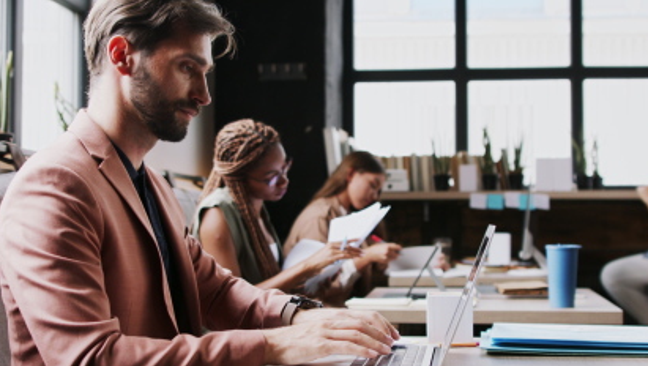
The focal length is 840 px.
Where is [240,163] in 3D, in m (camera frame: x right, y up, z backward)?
(-0.25, 0.06, -2.56)

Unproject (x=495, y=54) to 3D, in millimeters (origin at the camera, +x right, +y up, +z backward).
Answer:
(1074, 803, -5200)

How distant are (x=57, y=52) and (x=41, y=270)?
273 centimetres

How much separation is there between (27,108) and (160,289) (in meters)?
2.27

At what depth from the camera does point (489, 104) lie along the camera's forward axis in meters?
5.13

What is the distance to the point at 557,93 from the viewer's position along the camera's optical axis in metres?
5.10

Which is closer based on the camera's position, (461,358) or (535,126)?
(461,358)

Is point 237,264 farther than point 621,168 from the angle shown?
No

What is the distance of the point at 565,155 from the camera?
4993 mm

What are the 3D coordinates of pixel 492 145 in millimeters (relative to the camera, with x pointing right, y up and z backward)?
(953, 209, -4689)

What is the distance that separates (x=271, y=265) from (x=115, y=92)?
135 cm

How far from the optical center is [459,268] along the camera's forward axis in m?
3.27

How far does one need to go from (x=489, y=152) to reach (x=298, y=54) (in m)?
1.20

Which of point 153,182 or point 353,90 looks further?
point 353,90

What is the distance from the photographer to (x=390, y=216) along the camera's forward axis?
4.84 m

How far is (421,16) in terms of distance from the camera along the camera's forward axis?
530cm

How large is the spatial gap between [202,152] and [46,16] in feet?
4.23

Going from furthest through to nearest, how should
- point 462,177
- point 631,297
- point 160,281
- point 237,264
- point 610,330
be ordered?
point 462,177, point 631,297, point 237,264, point 610,330, point 160,281

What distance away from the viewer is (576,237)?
4.61 meters

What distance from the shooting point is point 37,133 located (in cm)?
334

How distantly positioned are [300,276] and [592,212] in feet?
8.89

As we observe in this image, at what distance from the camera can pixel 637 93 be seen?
5.05 meters

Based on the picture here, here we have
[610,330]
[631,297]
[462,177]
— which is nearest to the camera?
[610,330]
